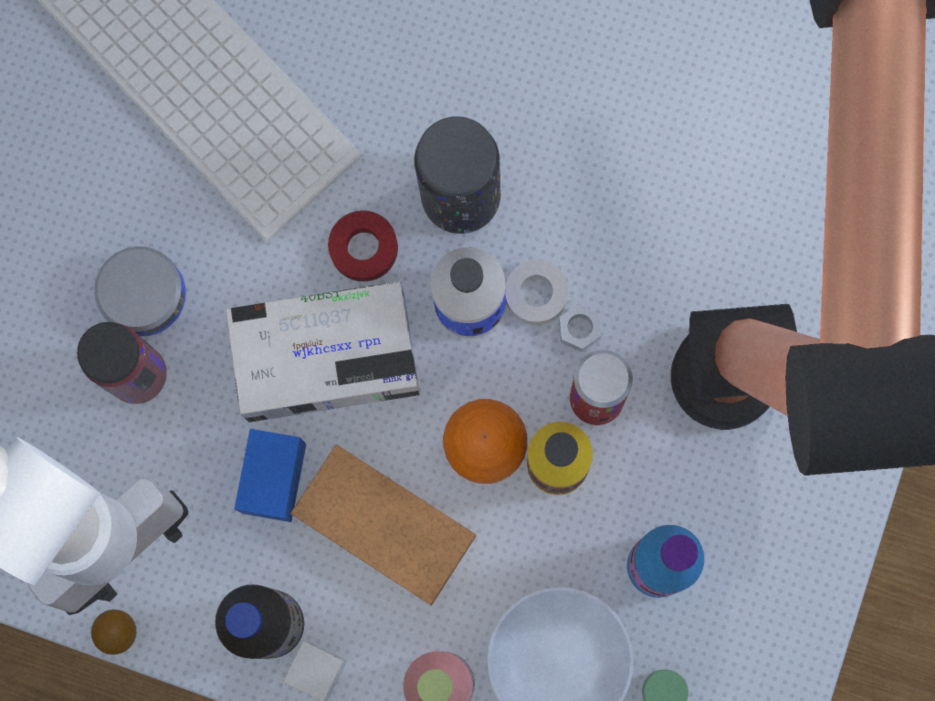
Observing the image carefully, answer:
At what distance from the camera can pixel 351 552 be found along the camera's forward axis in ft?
5.613

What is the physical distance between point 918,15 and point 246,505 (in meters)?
0.809

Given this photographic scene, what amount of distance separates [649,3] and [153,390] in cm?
63.0

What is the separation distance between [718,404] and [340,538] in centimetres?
38.1

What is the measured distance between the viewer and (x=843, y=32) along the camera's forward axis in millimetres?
1182

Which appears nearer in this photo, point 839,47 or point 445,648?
point 839,47

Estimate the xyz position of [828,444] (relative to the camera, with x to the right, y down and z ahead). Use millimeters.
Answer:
(213, 56, 1064)

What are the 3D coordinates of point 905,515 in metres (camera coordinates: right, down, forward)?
(0.604, 0.227, 2.492)

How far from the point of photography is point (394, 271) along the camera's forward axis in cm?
178.9

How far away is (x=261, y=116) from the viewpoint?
180.2 centimetres

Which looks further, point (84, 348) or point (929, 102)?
point (929, 102)

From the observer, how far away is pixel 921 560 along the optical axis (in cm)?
248.1

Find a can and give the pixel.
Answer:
(600, 387)

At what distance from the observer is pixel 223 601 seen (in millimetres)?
1611

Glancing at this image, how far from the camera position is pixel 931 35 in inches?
71.52

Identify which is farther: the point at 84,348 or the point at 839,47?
the point at 84,348

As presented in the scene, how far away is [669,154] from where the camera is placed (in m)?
1.803

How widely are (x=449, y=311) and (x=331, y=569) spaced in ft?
0.917

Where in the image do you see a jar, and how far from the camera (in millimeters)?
(121, 362), 1640 millimeters
